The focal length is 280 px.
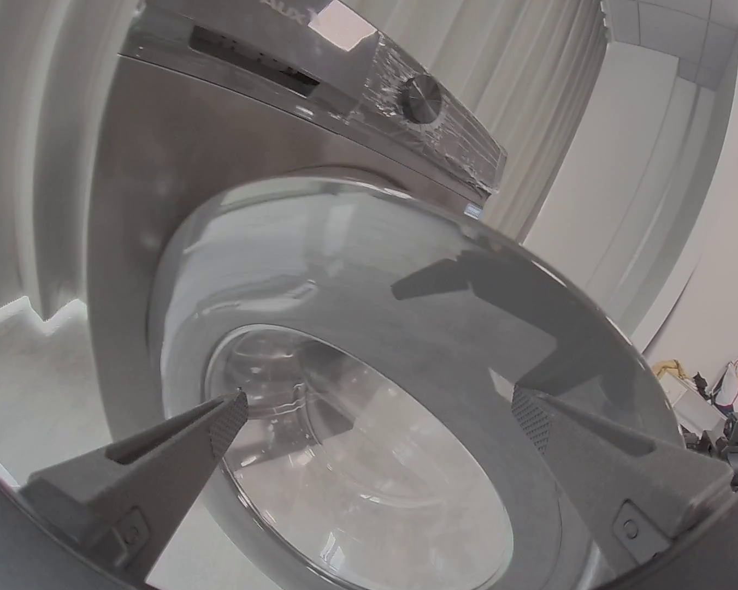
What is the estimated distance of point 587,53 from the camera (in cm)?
135.6

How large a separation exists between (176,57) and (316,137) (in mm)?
146

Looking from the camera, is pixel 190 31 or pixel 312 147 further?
pixel 312 147

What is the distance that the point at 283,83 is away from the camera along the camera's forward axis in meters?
0.20

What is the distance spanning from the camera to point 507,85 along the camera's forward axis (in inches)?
43.10

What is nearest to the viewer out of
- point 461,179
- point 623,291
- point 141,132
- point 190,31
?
point 190,31

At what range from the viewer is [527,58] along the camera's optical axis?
3.434ft

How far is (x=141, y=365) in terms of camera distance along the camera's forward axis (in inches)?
11.23

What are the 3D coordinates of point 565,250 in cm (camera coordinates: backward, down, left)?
(-220.5, -35.0, -177.0)

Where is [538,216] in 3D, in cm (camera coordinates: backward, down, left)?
(-230.7, -68.6, -158.1)

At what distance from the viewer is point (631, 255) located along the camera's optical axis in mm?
1848

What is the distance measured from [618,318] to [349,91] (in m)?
2.88

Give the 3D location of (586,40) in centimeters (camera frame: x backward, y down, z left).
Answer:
(-125.6, -186.9, -168.6)

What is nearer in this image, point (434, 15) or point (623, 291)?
point (434, 15)

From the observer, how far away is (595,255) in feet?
6.71

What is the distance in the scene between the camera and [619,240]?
6.202 ft

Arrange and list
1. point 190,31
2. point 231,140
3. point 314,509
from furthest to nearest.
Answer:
1. point 314,509
2. point 231,140
3. point 190,31

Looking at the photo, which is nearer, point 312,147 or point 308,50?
point 308,50

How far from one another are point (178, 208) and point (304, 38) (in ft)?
0.62

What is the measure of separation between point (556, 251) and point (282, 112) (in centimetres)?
272.0

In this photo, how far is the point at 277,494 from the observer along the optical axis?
57.9 cm

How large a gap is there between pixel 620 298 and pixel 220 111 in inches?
115.47

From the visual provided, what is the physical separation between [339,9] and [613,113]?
3028mm
